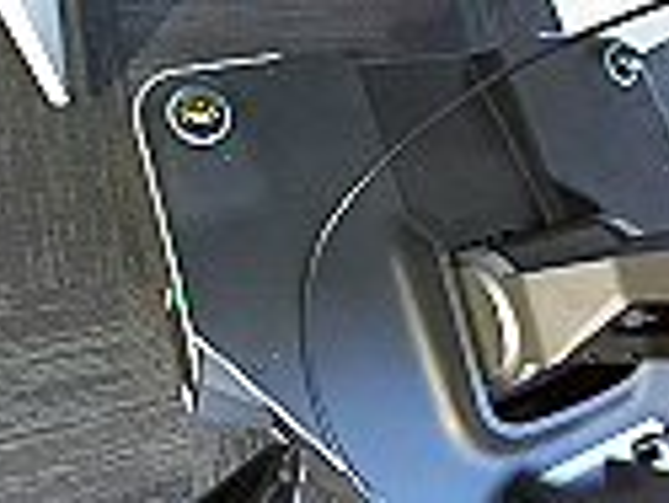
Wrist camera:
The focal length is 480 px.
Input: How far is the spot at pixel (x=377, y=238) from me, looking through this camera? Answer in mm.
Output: The depth is 451 mm.
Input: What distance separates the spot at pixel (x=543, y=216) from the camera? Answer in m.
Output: It's 0.531 m away.
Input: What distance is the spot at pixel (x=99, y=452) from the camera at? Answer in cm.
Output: About 62.4 cm.
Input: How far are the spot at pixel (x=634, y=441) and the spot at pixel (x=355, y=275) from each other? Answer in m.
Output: Around 0.328 m, point to point.
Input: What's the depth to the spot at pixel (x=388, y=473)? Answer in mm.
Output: That's 392 mm.
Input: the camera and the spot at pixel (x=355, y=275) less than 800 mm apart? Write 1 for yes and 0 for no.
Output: 1
